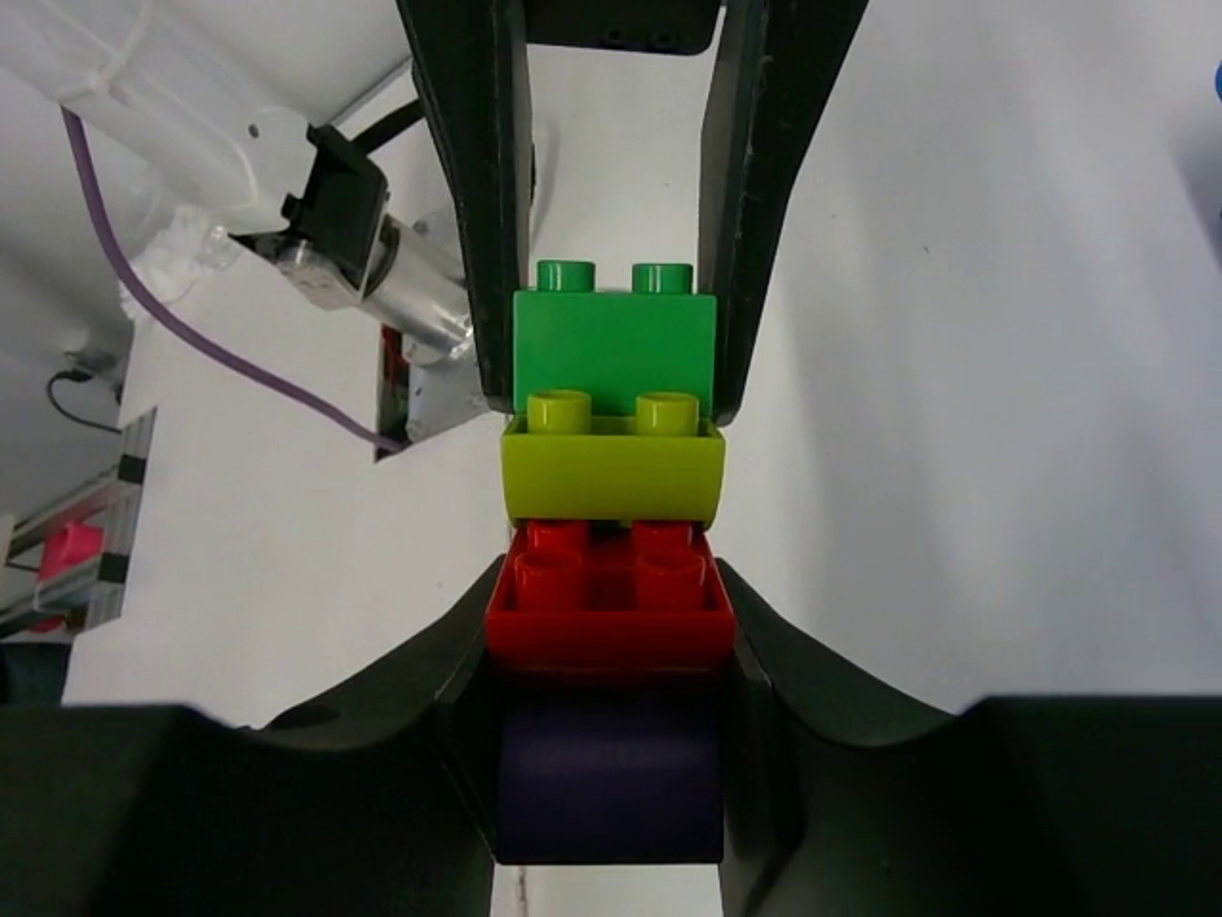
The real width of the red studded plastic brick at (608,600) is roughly 3 cm.
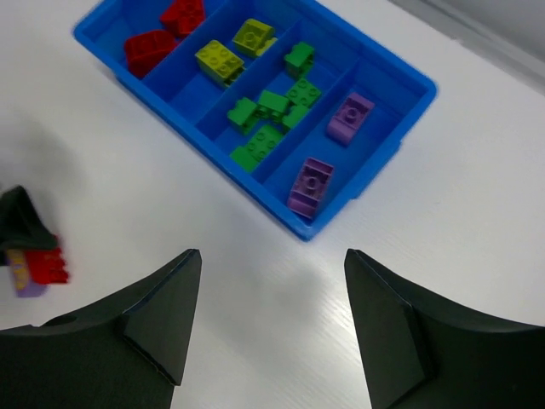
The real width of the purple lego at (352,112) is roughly 3 cm.
